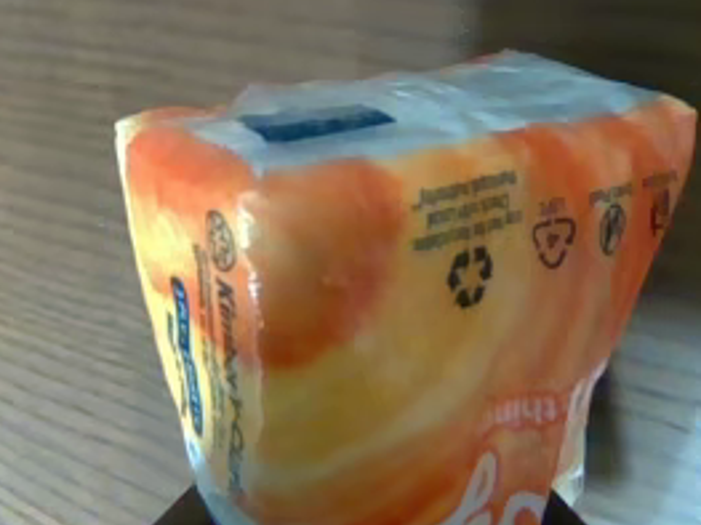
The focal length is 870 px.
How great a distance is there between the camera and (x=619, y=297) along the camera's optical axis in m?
0.079

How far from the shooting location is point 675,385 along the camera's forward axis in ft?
0.360

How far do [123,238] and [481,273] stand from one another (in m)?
0.105

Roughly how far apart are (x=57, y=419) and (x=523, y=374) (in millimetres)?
144

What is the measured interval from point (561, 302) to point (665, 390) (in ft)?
0.148

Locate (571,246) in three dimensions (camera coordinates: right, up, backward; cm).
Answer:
(1.9, 0.1, -7.2)

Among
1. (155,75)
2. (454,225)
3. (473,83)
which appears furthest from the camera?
(155,75)

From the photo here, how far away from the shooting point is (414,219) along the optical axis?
2.50 inches

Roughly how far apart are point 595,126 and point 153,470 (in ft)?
0.435

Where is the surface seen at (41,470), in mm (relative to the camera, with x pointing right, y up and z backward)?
(-71, -48, -202)

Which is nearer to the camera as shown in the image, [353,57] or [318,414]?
[318,414]

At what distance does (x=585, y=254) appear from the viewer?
0.074 m

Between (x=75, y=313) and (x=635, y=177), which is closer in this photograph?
(x=635, y=177)

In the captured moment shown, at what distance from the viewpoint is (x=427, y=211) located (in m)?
0.064

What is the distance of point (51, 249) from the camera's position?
0.173 m

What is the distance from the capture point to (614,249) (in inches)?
2.98

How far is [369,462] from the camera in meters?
0.069

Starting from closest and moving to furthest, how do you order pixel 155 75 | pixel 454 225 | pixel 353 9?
pixel 454 225
pixel 353 9
pixel 155 75

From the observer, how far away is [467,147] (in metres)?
0.067

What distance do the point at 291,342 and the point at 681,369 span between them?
6.5cm

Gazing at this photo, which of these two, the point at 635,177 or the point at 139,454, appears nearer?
the point at 635,177

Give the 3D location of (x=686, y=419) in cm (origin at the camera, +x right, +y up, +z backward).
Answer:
(4.3, -2.0, -11.1)

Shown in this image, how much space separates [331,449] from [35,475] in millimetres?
159
